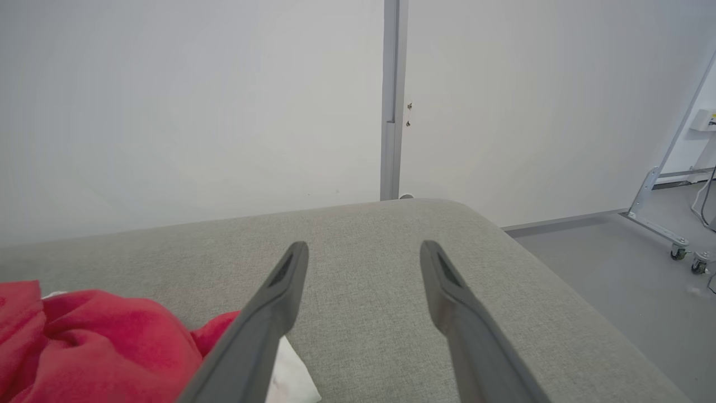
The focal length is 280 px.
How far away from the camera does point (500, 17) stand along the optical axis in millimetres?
580

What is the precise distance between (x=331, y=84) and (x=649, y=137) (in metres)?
1.057

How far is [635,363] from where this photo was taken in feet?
0.701

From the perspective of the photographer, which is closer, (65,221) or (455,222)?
(455,222)

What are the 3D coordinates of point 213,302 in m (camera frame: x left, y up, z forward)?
(0.135, -0.097, 0.264)

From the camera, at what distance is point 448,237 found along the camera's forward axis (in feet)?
1.241

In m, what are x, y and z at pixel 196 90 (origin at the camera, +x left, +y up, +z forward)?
(0.267, 0.186, 0.461)

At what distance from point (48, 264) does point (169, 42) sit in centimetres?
34.8

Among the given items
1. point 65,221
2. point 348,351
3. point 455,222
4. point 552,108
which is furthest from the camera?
point 552,108

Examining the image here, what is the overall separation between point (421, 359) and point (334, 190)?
44.0 cm

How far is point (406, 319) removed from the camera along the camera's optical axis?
0.251 meters

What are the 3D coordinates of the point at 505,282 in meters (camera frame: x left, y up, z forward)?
(-0.164, -0.088, 0.300)

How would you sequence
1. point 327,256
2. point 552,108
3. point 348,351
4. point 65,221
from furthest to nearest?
point 552,108 > point 65,221 > point 327,256 > point 348,351

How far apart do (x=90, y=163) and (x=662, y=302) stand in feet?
4.655

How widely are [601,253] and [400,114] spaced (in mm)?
919

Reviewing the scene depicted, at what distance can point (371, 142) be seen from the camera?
586mm

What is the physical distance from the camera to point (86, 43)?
390 millimetres

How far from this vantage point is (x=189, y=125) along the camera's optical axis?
0.483 meters

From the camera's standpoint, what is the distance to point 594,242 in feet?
3.319

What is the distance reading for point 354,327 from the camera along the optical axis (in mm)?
244

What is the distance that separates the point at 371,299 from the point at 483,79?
597mm

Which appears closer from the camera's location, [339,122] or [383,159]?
[339,122]

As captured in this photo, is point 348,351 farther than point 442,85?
No
